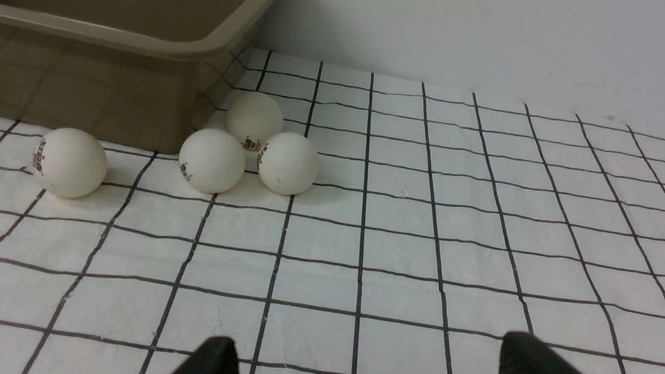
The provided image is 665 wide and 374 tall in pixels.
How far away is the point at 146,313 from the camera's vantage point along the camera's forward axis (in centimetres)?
30.7

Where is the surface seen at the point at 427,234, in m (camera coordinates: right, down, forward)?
(0.062, 0.031, 0.398)

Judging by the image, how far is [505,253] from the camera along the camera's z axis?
0.393 meters

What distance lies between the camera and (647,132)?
1.894ft

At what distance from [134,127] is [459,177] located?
0.233m

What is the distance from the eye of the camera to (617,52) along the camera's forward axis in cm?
55.2

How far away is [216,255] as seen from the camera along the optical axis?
349mm

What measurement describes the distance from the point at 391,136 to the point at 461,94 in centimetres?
12.1

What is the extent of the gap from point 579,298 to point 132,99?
0.300 metres

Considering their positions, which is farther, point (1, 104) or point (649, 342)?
point (1, 104)

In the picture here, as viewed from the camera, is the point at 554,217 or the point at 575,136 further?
the point at 575,136

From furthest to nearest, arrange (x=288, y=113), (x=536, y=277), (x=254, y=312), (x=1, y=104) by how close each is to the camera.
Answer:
(x=288, y=113) > (x=1, y=104) > (x=536, y=277) > (x=254, y=312)

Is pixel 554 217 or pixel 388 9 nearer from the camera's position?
pixel 554 217

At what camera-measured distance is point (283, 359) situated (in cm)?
29.6

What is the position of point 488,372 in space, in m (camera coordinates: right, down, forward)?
(0.080, 0.095, 0.308)

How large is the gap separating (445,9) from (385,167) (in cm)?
18.1

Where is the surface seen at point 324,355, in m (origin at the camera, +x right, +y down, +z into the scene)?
(-0.004, 0.084, 0.302)

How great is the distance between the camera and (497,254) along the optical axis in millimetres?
390

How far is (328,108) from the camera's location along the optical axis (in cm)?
51.6

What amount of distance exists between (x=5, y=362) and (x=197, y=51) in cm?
18.4

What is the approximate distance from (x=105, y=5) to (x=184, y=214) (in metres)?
0.276

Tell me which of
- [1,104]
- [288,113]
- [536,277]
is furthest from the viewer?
[288,113]

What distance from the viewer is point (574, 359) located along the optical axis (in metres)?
0.325
